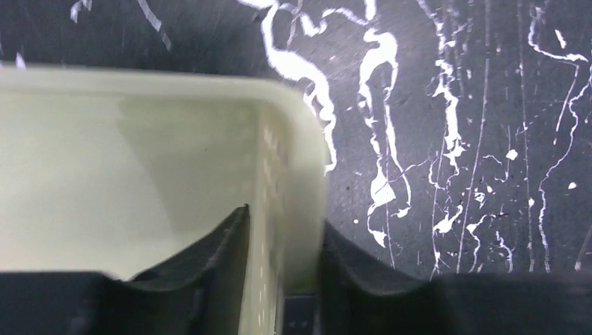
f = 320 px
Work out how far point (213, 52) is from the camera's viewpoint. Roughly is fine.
0.16m

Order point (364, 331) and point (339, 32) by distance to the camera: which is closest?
point (364, 331)

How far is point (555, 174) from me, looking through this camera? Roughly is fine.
0.20m

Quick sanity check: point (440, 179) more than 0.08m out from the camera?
yes

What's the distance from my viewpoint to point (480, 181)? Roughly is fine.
0.19m

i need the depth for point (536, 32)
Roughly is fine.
0.17m

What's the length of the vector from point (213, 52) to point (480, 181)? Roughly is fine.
0.17m

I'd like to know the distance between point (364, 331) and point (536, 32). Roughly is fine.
0.19m

